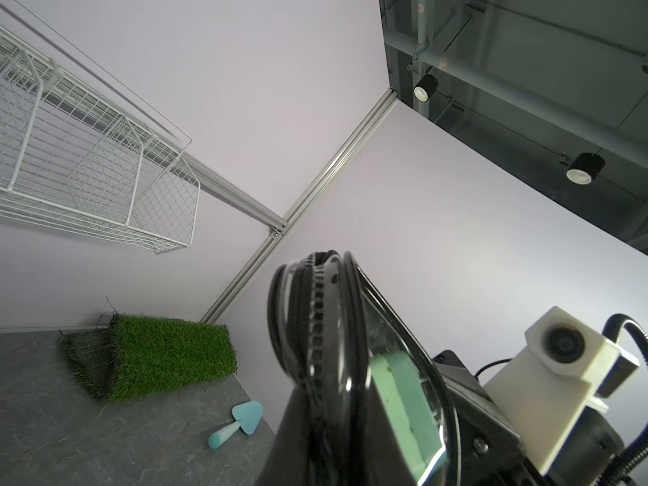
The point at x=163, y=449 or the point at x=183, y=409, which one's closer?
point at x=163, y=449
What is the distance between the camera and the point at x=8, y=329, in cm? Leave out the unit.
46.6
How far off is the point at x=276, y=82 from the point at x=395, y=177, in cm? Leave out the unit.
45.2
